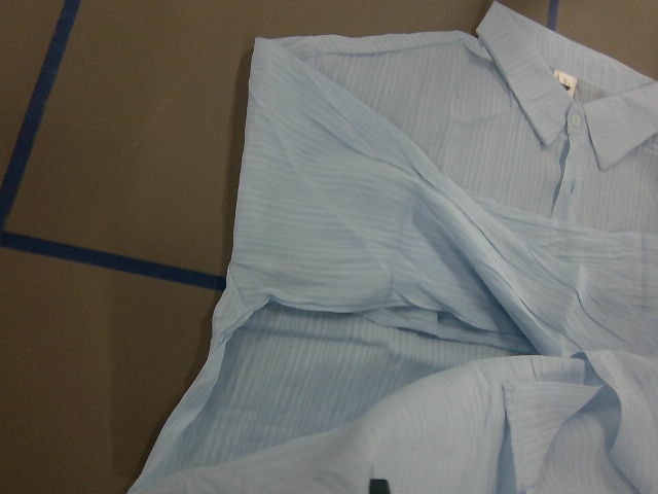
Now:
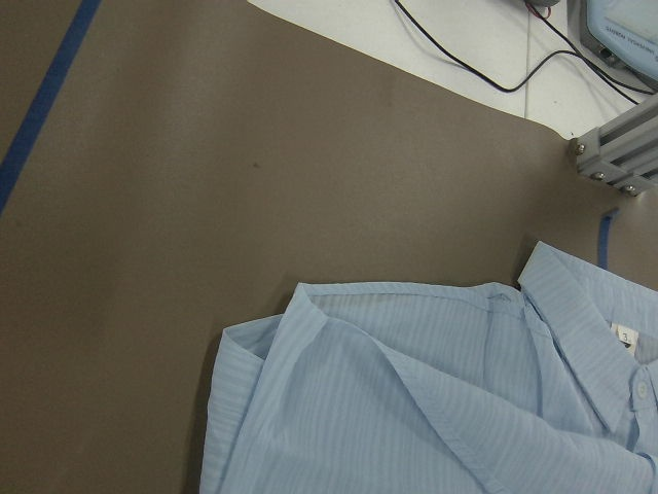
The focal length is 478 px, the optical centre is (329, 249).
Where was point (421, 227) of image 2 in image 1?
out of view
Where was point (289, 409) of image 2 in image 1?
[298, 97]
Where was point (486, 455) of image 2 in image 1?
[444, 145]
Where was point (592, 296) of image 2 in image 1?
[539, 49]
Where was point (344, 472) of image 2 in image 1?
[339, 142]
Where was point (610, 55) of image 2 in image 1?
out of view
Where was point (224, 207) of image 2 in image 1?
out of view
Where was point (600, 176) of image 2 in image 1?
out of view
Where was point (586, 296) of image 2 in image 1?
[532, 46]
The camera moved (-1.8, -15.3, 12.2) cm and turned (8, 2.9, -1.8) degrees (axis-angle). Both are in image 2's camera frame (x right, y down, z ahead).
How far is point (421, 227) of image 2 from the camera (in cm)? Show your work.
Same point in image 1: out of view, so can't triangulate
Estimated depth ≈ 32.4 cm
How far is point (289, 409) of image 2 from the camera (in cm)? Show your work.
Same point in image 1: (298, 97)
Lens distortion: small
Without the rotation = (298, 97) rotated by (-8, -2.9, 1.8) degrees = (279, 166)
Shift in y = 166 - 409 = -243 px
Pixels from centre = 166 - 249 = -83 px
Depth = (focal length * move down - pixels from centre * move ahead) / shift = (478 * (-15.3) - (-83) * 12.2) / (-243) = (-7313.4 - (-1012.6)) / (-243) = -6300.8 / (-243) = 25.9 cm
